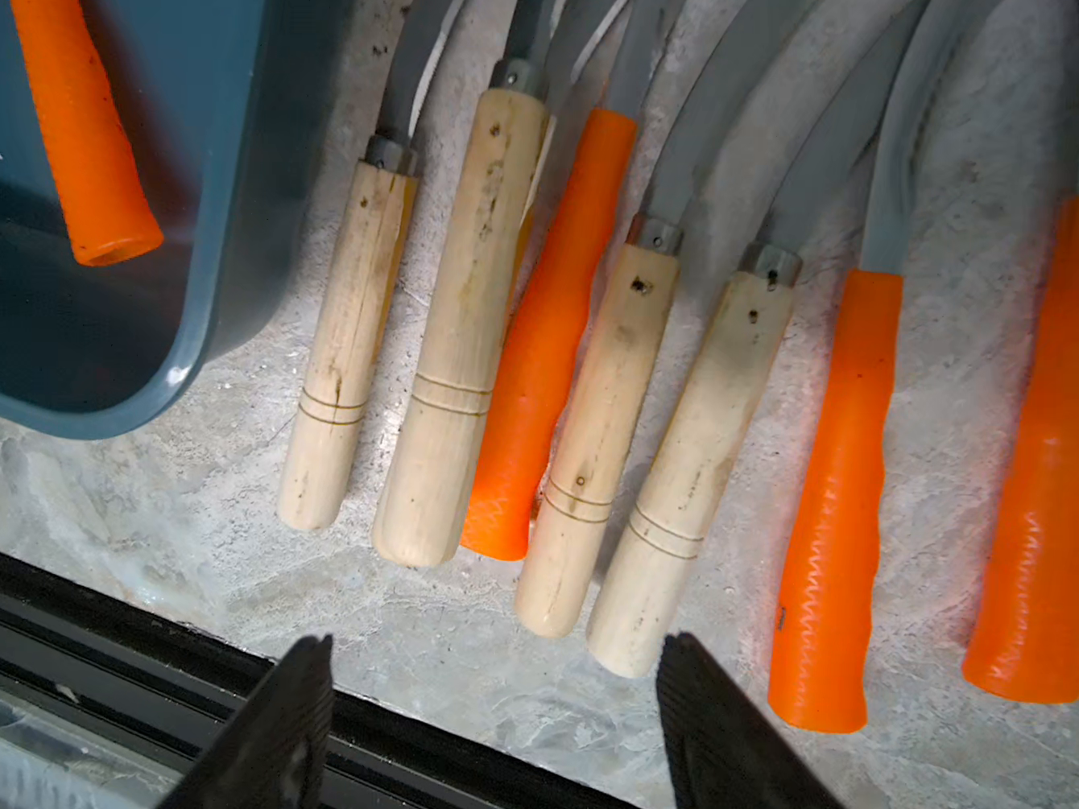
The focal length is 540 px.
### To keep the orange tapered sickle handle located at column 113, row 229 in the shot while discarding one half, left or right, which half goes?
right

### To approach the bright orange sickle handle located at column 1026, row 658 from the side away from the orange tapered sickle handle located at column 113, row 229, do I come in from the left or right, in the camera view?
right

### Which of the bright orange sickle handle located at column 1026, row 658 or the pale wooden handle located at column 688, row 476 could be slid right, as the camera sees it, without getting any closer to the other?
the bright orange sickle handle

